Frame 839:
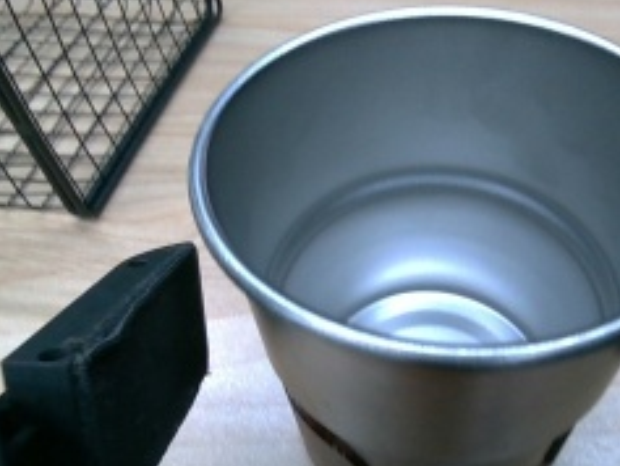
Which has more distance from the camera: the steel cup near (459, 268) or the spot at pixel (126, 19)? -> The spot at pixel (126, 19) is the farther one.
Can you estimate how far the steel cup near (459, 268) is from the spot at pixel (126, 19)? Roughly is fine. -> Around 24 cm.
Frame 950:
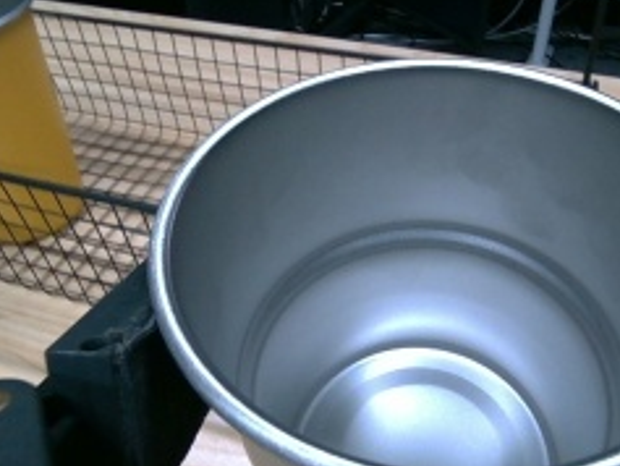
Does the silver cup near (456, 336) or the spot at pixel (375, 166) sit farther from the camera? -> the silver cup near (456, 336)
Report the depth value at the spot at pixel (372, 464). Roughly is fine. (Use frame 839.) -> Estimated at 9 cm.
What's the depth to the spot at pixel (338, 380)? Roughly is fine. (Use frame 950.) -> The spot at pixel (338, 380) sits about 12 cm away.
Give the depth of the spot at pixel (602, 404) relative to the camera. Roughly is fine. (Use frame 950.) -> It's about 9 cm away.
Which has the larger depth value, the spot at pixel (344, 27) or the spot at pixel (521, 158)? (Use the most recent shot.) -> My answer is the spot at pixel (344, 27).
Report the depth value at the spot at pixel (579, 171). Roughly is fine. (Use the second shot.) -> I'd estimate 9 cm.
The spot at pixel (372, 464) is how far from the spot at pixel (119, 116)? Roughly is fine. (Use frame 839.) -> Somewhere around 20 cm.
